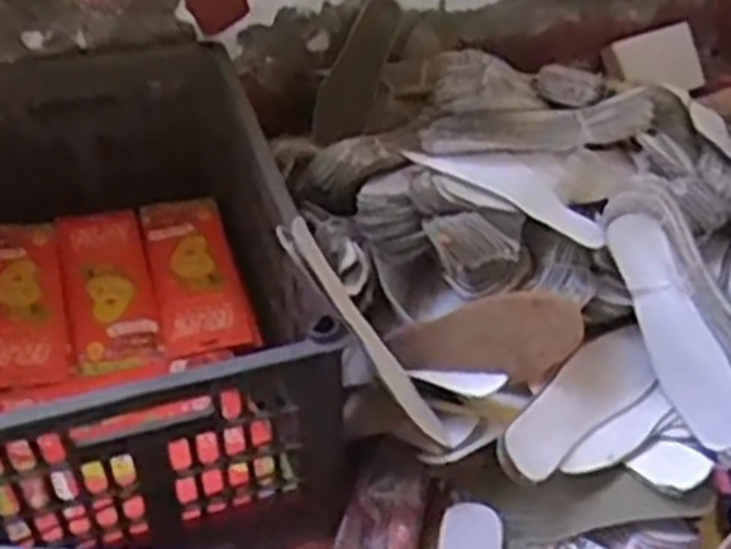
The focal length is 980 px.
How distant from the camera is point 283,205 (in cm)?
92.6

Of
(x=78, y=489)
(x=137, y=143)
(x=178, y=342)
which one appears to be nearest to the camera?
(x=78, y=489)

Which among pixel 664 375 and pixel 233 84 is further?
pixel 233 84

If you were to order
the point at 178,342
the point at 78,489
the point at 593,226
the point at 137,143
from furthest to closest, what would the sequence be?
the point at 137,143
the point at 178,342
the point at 593,226
the point at 78,489

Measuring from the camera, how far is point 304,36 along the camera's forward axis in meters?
1.29

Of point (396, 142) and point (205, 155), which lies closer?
point (396, 142)

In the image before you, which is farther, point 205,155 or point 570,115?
point 205,155

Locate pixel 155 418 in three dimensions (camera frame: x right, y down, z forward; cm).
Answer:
(-16.4, 11.3, 77.6)

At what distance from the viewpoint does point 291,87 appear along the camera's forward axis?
4.327ft

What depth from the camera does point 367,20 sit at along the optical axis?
1.32m

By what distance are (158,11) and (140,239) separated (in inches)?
10.37

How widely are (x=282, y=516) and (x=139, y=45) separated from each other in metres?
0.58

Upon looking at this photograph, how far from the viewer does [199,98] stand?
117.6 cm

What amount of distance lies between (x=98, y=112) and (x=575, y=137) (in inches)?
21.78

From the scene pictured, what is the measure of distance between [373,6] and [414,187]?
1.525 feet

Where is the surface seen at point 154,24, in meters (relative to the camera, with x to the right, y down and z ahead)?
(-0.243, -0.288, 1.164)

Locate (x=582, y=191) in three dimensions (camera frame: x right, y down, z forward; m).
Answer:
(0.215, -0.082, 0.964)

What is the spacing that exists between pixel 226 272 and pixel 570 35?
0.73m

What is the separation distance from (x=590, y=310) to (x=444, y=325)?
14.3 centimetres

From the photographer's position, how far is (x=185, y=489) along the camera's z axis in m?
0.87

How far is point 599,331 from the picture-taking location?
918 millimetres

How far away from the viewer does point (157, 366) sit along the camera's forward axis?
1.03 metres

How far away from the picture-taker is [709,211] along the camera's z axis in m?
0.90
